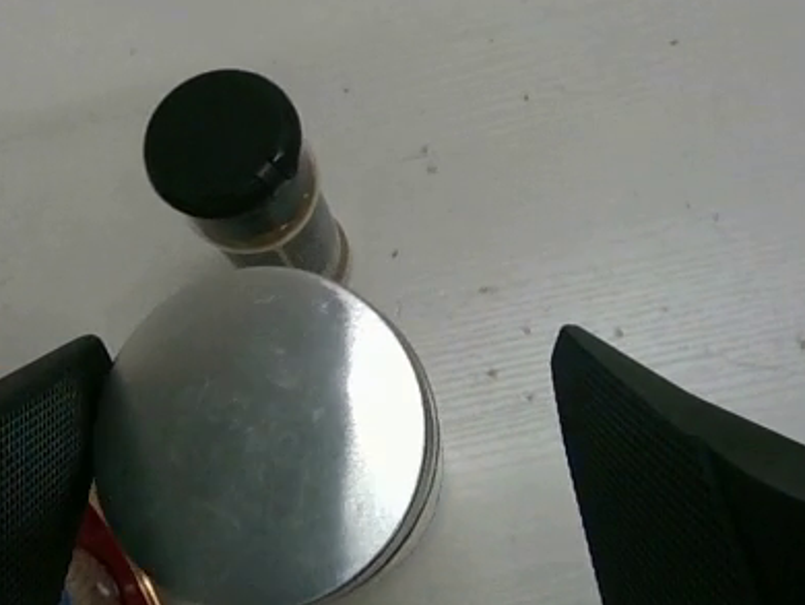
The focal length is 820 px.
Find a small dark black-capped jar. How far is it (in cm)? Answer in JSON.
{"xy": [226, 155], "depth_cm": 20.1}
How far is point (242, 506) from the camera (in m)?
0.126
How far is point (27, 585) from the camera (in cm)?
11.3
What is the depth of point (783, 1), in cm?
31.3
